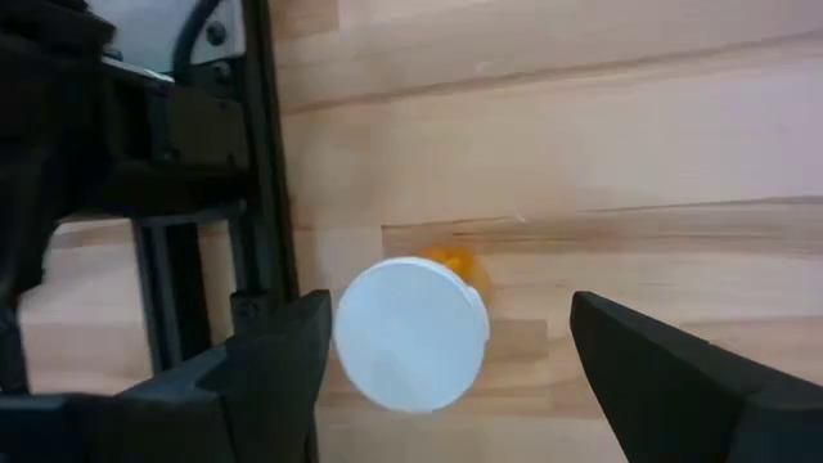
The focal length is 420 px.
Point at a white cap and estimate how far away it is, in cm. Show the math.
Position in the image: (412, 335)
Opposite edges: (412, 256), (412, 412)
Apparent size = 412 - 256 = 156 px
True size ~ 4.6 cm
Depth = focal length * true size / apparent size = 420 * 4.6 / 156 = 12.4 cm
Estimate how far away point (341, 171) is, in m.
0.194
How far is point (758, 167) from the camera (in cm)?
15.3
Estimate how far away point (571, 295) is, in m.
0.176
